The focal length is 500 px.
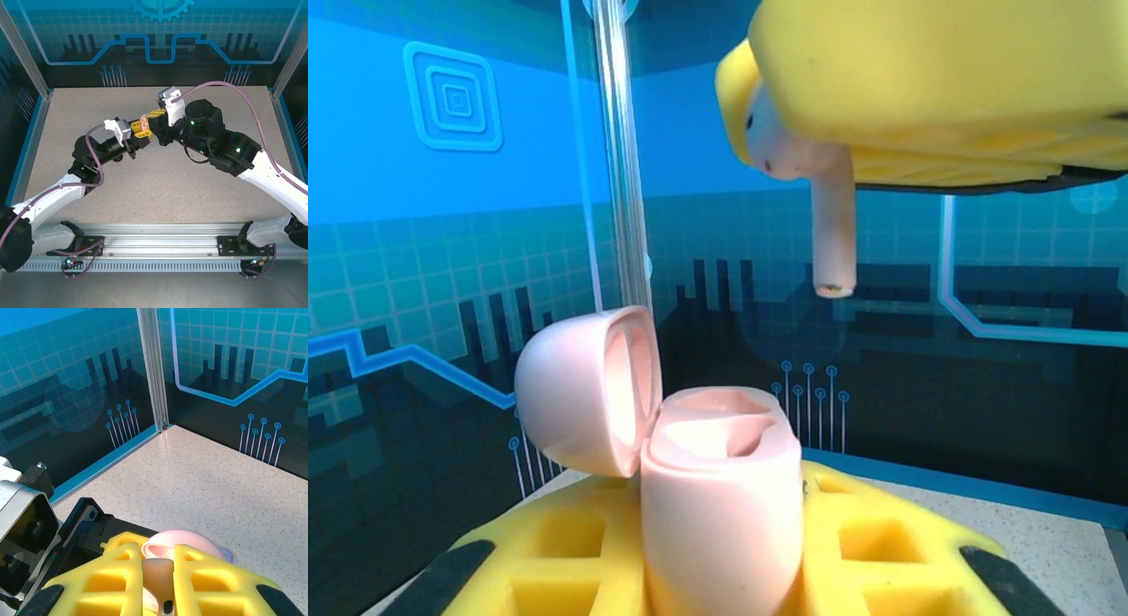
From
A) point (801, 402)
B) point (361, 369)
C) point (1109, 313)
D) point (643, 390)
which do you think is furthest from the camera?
point (801, 402)

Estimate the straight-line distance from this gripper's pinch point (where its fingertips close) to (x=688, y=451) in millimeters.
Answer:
33

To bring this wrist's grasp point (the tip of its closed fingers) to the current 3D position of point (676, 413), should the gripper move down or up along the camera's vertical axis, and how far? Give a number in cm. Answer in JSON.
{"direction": "up", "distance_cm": 1.8}

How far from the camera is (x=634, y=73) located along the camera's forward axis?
80.6 cm

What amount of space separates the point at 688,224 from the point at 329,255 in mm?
484

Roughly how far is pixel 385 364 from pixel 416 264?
0.115 meters

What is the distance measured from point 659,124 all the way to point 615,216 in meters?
0.169

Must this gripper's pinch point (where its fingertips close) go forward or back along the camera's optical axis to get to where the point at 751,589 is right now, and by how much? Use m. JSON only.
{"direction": "back", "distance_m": 0.035}

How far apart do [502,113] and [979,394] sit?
0.741 metres

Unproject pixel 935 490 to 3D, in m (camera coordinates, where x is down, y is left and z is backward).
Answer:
(0.249, -0.295, -0.673)

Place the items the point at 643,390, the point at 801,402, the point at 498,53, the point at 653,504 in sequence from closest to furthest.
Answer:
the point at 653,504
the point at 643,390
the point at 498,53
the point at 801,402

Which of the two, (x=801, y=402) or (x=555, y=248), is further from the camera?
(x=801, y=402)

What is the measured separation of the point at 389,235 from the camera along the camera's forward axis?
1.759ft

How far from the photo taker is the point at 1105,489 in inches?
24.62

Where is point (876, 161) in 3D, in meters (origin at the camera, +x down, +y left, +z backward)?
(-0.020, -0.021, -0.067)

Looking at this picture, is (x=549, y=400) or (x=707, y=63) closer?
(x=549, y=400)

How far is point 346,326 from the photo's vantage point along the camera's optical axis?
50.3 centimetres

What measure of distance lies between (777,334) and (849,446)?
0.679 ft

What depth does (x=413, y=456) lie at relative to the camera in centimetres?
56.8

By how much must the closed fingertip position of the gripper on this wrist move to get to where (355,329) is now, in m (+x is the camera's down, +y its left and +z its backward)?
(-0.012, 0.376, -0.418)

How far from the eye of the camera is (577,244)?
0.784 m

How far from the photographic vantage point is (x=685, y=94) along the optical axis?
30.50 inches

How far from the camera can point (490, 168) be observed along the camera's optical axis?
64.2 centimetres

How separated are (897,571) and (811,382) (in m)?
0.743

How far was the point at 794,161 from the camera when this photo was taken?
0.065 m

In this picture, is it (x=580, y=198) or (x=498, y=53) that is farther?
(x=580, y=198)

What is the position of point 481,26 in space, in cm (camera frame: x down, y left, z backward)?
(-35.2, 29.7, -62.0)
